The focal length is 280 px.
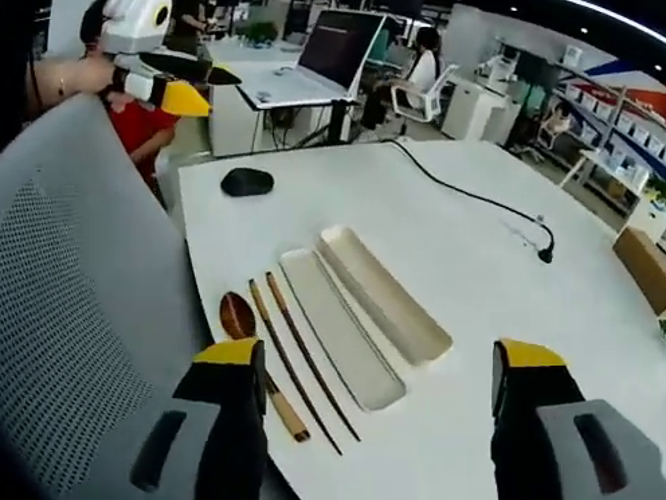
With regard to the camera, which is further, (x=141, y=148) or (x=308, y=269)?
(x=141, y=148)

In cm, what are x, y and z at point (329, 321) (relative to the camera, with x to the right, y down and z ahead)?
(-0.5, 8.8, 34.2)

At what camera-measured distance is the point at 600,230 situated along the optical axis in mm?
660

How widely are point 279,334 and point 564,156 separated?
6051 mm

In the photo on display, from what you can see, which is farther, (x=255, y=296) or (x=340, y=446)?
(x=255, y=296)

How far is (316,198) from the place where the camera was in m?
0.527

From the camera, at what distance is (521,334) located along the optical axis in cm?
35.1

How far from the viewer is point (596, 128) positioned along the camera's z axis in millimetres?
3336

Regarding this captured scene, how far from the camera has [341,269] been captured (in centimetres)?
40.2

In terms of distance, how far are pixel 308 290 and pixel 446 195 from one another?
0.428 m

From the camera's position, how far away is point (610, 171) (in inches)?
73.87

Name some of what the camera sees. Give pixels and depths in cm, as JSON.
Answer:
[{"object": "white worktop", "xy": [493, 268], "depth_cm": 45.3}, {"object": "brown wooden spoon", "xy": [236, 313], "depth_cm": 31.2}, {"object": "beige oblong cutlery case tray", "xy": [382, 295], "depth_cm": 37.6}]

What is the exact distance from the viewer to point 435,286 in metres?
0.407

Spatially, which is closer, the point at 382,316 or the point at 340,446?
the point at 340,446

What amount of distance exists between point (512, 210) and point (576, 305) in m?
0.303

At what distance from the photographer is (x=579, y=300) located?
410 mm

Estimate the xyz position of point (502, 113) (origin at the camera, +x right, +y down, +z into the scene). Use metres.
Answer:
(2.813, -2.259, 3.736)

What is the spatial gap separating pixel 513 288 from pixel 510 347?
0.418m
